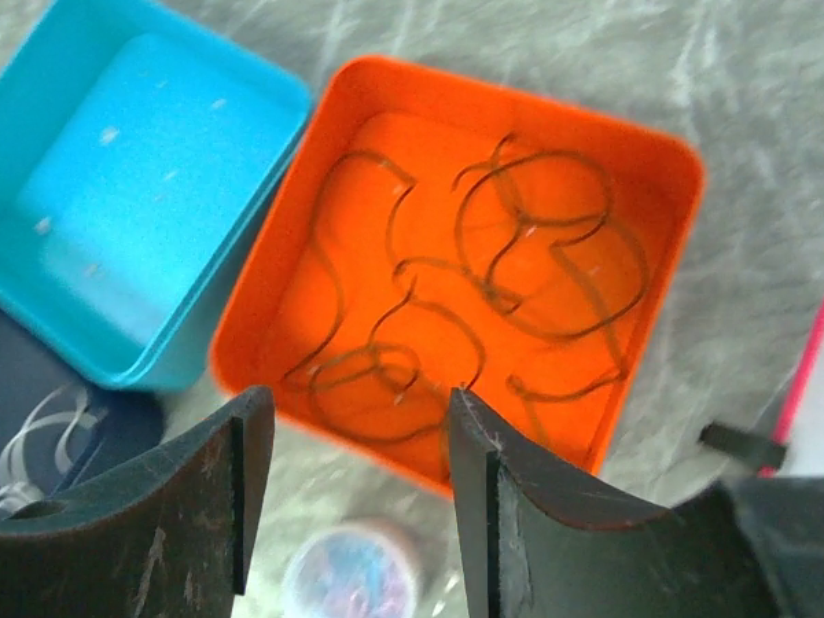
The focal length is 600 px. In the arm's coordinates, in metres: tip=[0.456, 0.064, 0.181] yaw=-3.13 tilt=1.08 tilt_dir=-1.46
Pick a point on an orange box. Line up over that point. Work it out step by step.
Orange box: pixel (463, 261)
Going straight down, the gripper lands at: (435, 427)
Gap right in the image ≈ 0.018 m
Gap up in the image ≈ 0.088 m
Image right, in the arm's axes = (cos(yaw), sin(yaw)) = (cos(-3.13), sin(-3.13)) = (-1.000, -0.012)
Image up, in the arm's axes = (-sin(yaw), cos(yaw)) = (0.012, -1.000)
Move = gap right × image right + gap up × image up = 0.018 × (-1.000, -0.012) + 0.088 × (0.012, -1.000) = (-0.017, -0.088) m
Target = tip + move = (0.456, 0.064) + (-0.017, -0.088) = (0.439, -0.024) m
Length of the move = √((-0.017)² + (-0.088)²) = 0.090 m
Lined up before moving (within 0.02 m)? 0.090 ≥ 0.02, so no
